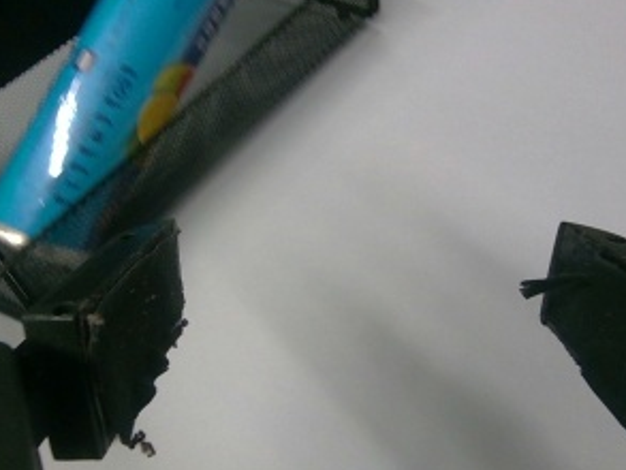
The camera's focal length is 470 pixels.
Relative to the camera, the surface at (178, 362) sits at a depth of 24 centimeters.
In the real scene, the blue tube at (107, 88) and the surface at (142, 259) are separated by 19 centimeters, point to point.
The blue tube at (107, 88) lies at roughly 23 centimeters from the camera.
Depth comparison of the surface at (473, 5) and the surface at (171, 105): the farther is the surface at (473, 5).
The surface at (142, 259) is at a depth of 8 centimeters.
